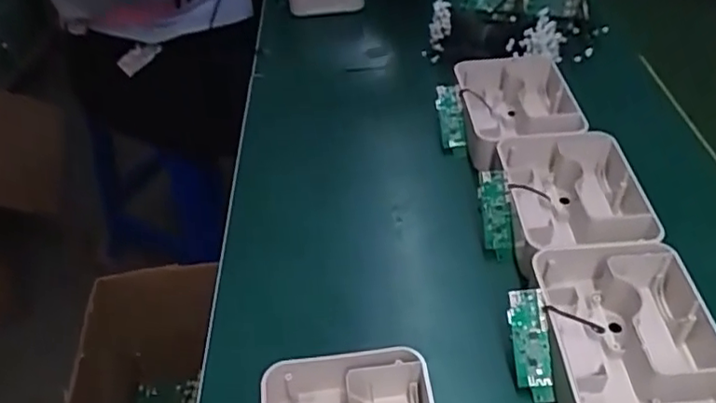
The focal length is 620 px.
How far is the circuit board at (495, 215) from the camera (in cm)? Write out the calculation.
Endpoints: (489, 170), (500, 261)
True size ≈ 7.1 cm
Size in the image = √((500 - 489)² + (261 - 170)²) = 92 px
Depth = focal length · true size / size in the image = 620 · 7.1 / 92 = 47.8 cm
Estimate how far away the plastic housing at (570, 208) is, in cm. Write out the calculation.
Endpoints: (519, 270), (660, 221)
True size ≈ 11.8 cm
Size in the image = √((660 - 519)² + (270 - 221)²) = 149 px
Depth = focal length · true size / size in the image = 620 · 11.8 / 149 = 49.1 cm
